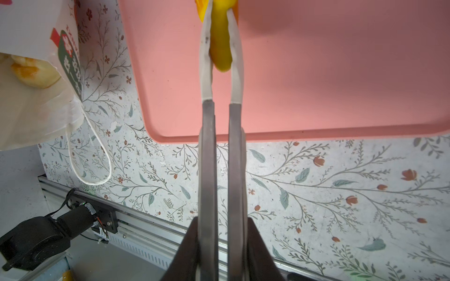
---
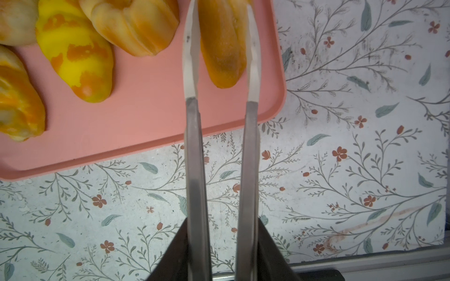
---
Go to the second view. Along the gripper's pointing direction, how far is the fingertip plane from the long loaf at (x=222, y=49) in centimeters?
11.0 cm
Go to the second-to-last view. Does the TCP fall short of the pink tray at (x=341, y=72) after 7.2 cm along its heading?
yes
